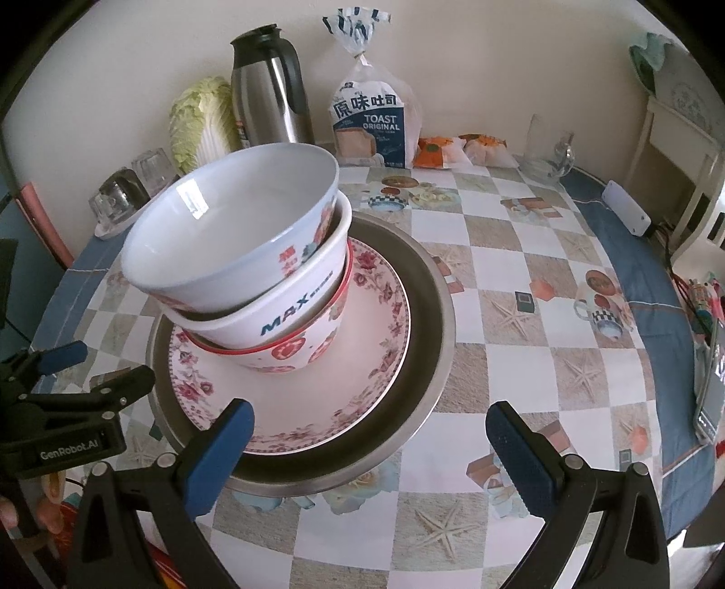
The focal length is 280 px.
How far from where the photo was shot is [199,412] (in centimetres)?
15.2

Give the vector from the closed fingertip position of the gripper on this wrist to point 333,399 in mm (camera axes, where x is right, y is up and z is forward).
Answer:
(-23, -15, 44)

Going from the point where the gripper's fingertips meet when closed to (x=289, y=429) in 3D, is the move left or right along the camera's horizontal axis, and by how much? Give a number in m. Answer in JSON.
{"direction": "left", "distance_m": 0.049}

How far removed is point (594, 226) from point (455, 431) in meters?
0.390

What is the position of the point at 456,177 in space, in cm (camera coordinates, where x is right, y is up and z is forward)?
(13.9, 22.0, 37.5)

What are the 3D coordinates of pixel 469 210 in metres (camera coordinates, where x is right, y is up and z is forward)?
(0.133, 0.141, 0.326)

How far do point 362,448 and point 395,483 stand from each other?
0.063 metres

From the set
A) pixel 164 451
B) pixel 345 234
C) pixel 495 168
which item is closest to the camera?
pixel 345 234

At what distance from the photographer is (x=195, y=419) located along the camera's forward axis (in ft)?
0.468

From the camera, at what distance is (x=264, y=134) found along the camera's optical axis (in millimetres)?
349

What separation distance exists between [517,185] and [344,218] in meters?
0.392

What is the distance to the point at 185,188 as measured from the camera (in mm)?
128

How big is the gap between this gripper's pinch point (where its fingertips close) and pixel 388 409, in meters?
0.025

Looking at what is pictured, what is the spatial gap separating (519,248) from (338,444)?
0.941 feet

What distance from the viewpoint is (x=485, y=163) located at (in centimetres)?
39.6

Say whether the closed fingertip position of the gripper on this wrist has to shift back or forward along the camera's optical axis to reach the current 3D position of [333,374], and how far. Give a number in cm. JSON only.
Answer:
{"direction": "forward", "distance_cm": 6.1}

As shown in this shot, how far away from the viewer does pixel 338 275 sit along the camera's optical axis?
0.143 metres

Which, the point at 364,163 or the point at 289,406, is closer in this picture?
the point at 289,406

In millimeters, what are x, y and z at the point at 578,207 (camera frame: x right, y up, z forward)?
(354, 188, 339)

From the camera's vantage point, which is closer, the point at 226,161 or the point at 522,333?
the point at 226,161

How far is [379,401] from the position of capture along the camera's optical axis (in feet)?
0.476

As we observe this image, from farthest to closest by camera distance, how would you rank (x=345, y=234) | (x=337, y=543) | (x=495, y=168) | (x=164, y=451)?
(x=495, y=168)
(x=164, y=451)
(x=337, y=543)
(x=345, y=234)

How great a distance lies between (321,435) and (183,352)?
127mm

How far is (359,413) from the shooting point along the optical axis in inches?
5.70

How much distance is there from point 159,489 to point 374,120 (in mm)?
439

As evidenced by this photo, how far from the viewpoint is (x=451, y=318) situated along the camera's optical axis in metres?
0.173

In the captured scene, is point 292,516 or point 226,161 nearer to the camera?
point 226,161
